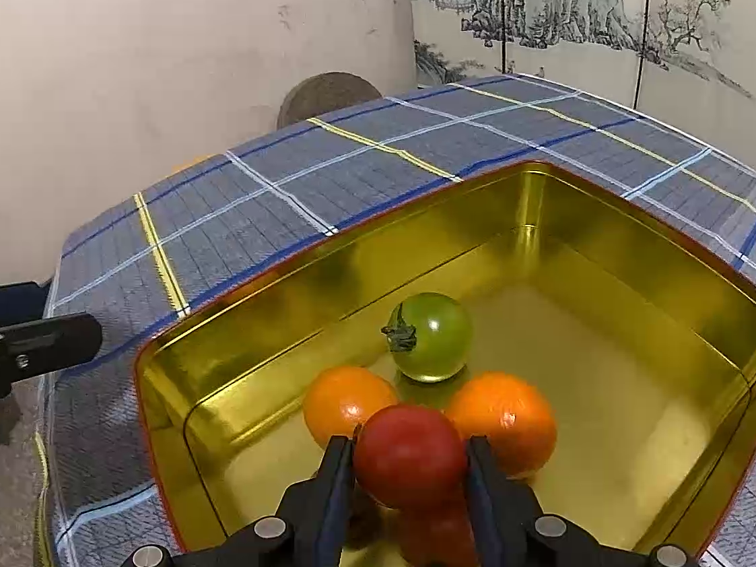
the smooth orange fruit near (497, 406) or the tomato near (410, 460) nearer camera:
the tomato
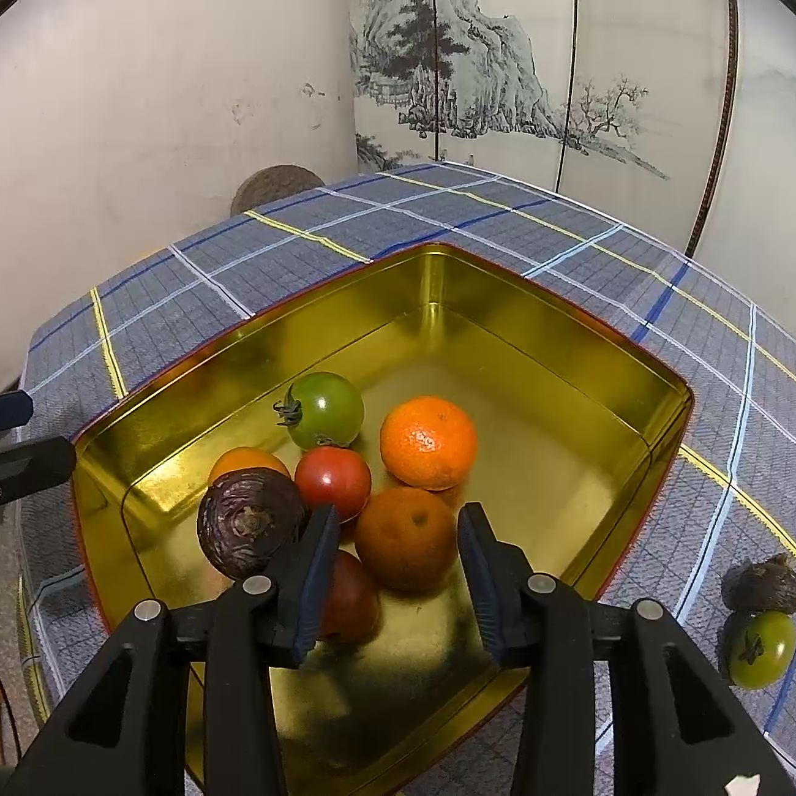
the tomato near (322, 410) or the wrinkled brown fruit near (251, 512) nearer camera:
the wrinkled brown fruit
